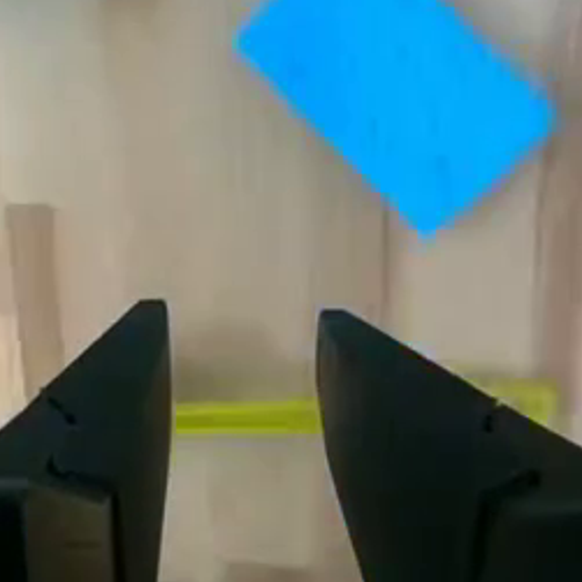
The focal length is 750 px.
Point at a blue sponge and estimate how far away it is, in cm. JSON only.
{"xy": [397, 73], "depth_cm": 27.1}
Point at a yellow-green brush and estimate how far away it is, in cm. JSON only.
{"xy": [251, 418], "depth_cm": 31.3}
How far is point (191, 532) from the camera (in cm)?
35.1
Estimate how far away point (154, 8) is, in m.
0.30
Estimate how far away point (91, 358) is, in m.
0.09
